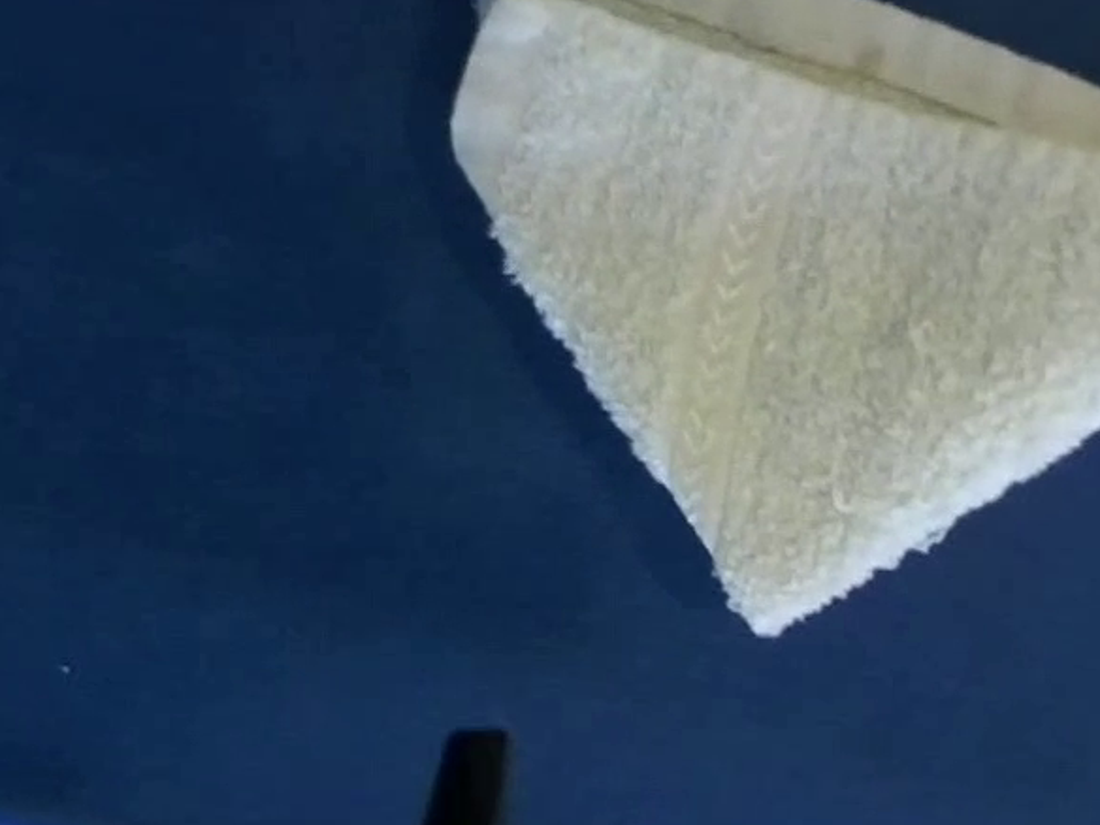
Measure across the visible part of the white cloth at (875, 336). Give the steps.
Physical size ≈ 13.8 cm
Edge pixels: (782, 628), (971, 40)
Apparent size = √((971 − 782)² + (628 − 40)²) = 618 px
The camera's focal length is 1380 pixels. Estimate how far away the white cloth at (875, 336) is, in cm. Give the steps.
Distance = focal length × physical size ÷ apparent size = 1380 × 13.8 ÷ 618 = 30.8 cm
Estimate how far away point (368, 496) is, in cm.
33.4
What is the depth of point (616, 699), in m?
0.35
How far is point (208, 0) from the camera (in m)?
0.29
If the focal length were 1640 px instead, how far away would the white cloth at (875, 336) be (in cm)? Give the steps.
Distance = focal length × physical size ÷ apparent size = 1640 × 13.8 ÷ 618 = 36.6 cm
